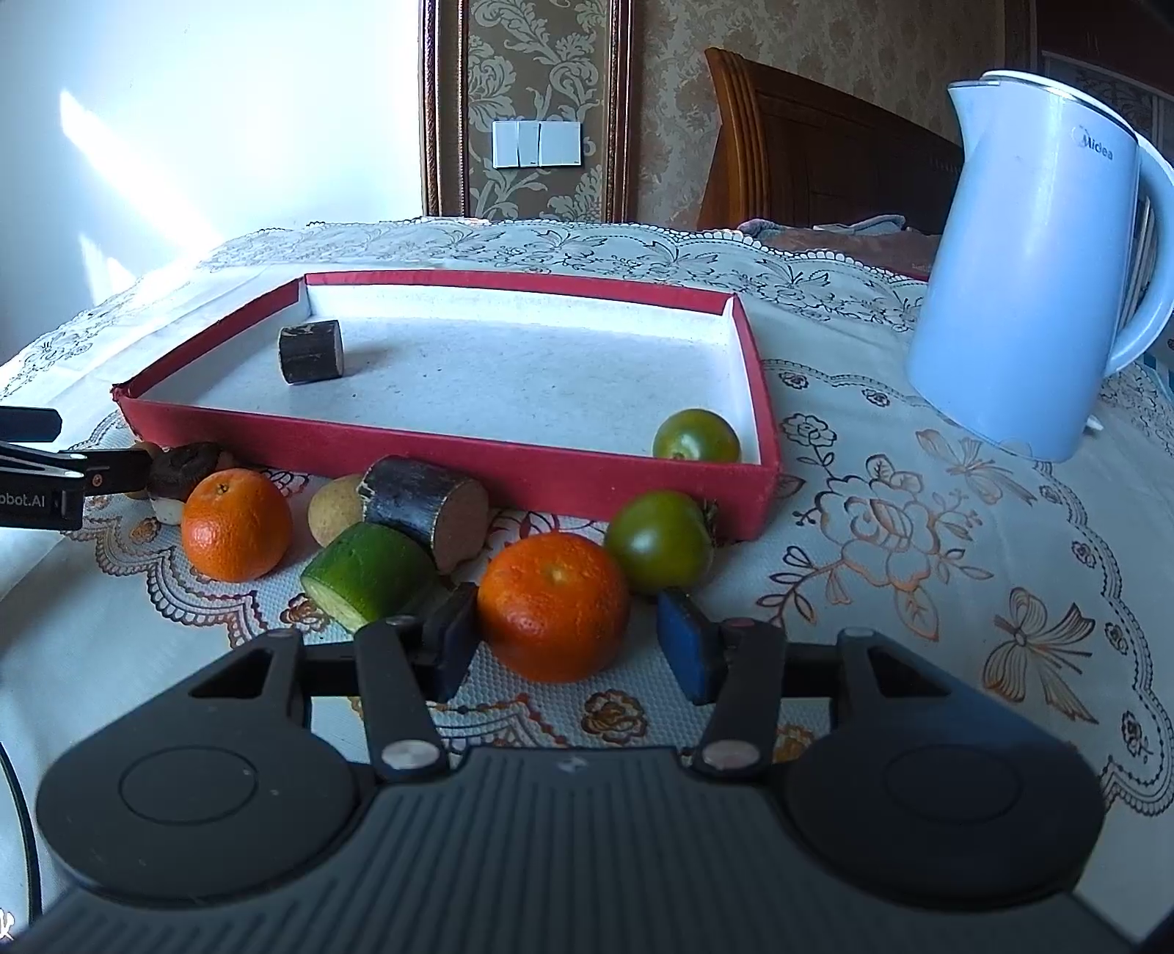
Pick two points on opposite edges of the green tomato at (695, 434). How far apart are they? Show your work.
Actual size ≈ 3.1 cm
Edge pixels: (657, 431), (738, 439)
Apparent size = sqrt((738 - 657)^2 + (439 - 431)^2) = 81 px
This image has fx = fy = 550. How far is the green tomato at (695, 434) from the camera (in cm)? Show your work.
Depth = focal length * actual size / apparent size = 550 * 3.1 / 81 = 21.0 cm
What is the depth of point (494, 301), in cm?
35.2
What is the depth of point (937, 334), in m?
0.287
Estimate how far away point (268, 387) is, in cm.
28.7
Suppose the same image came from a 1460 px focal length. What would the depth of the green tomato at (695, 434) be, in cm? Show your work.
Depth = focal length * actual size / apparent size = 1460 * 3.1 / 81 = 55.9 cm
